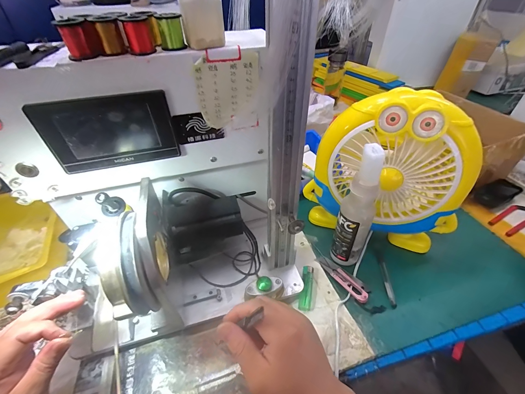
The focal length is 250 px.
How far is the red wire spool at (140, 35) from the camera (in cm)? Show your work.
Edge pixels: (130, 14), (143, 55)
Physical span: about 4.4 cm
Span in pixels = sqrt((143 - 130)^2 + (55 - 14)^2) = 43 px
Depth = focal length * physical span / span in pixels = 250 * 4.4 / 43 = 25.6 cm
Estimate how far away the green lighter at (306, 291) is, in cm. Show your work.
Edge pixels: (309, 265), (304, 311)
Physical span: about 7.7 cm
Span in pixels = sqrt((309 - 304)^2 + (311 - 265)^2) = 46 px
Depth = focal length * physical span / span in pixels = 250 * 7.7 / 46 = 41.8 cm
